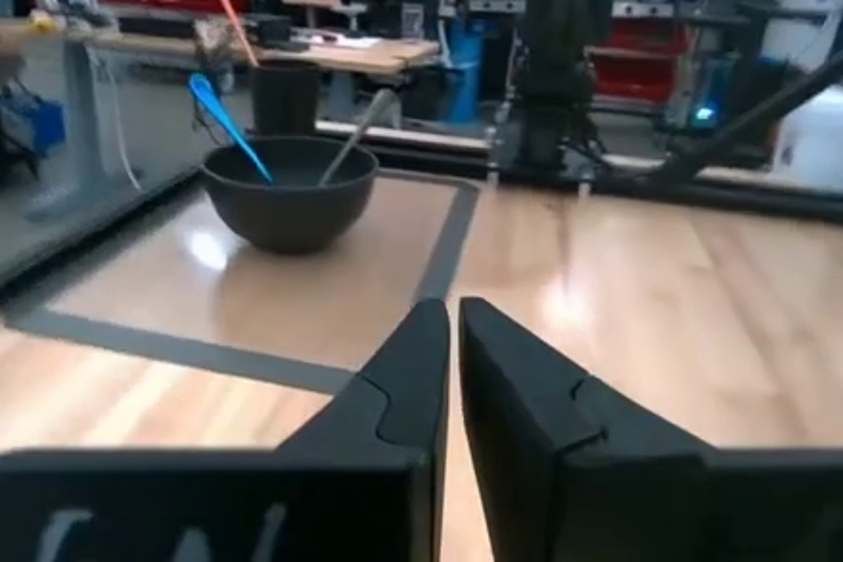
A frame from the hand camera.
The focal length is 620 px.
Width of the bowl please. Reply in plain English.
That'd be about 130 millimetres.
Could you figure out which of the blue utensil and the bowl is farther away? Reply in plain English.
I think the blue utensil.
How far is it from the bowl located at (290,215) over to the blue utensil located at (234,133)? Reply in plain English.
I'd say 134 millimetres.
